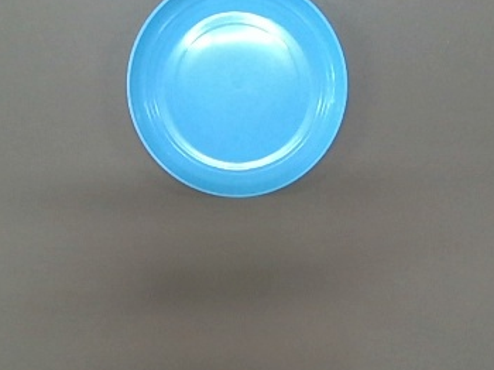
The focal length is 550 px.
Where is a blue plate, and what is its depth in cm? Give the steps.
Location: (240, 82)
Edge pixels: (127, 85), (346, 85)
Apparent size = 346 - 127 = 219 px
Real size ≈ 19.7 cm
Depth = focal length · real size / apparent size = 550 · 19.7 / 219 = 49.5 cm
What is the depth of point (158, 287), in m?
0.56
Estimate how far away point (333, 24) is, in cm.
49.7
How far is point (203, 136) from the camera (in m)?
0.52
